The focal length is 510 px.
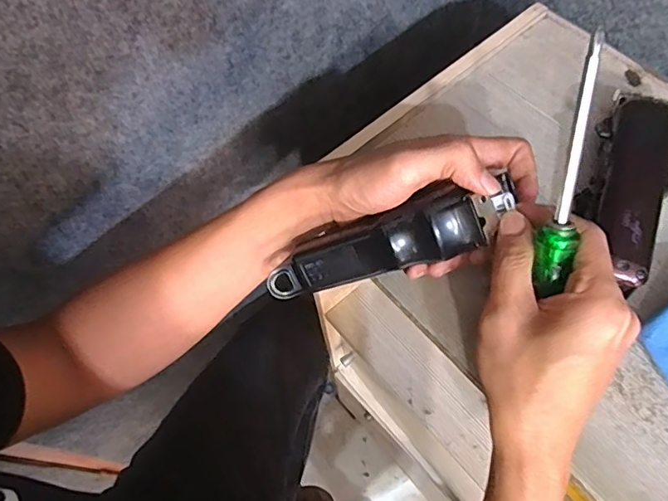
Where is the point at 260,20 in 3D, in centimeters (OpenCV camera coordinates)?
(-6.5, -20.3, 44.8)

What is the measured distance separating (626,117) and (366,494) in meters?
0.981

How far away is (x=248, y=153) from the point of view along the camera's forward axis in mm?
562

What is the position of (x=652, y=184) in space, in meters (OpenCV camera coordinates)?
(0.219, -0.045, 0.356)

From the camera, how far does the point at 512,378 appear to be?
0.277 meters

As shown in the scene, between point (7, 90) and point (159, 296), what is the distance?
17.5 centimetres

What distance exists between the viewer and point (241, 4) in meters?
0.422

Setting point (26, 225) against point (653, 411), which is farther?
point (26, 225)

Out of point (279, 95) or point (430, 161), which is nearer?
point (430, 161)

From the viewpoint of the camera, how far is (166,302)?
15.11 inches

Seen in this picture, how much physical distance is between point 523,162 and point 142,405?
0.714m

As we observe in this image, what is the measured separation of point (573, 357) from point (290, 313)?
1.799ft

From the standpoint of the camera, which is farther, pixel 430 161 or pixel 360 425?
pixel 360 425

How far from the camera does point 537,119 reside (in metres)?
0.430

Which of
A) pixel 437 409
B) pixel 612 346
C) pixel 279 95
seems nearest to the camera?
pixel 612 346

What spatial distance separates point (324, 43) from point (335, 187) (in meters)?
0.262

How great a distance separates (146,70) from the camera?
0.404m

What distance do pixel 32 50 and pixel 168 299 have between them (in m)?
0.193

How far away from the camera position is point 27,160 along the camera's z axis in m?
0.386

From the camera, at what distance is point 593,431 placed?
0.322 m

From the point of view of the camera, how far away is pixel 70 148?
1.332ft

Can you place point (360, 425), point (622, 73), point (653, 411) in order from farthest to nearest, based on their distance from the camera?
point (360, 425)
point (622, 73)
point (653, 411)

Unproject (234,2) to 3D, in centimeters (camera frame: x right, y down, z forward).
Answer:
(-8.2, -20.3, 41.6)
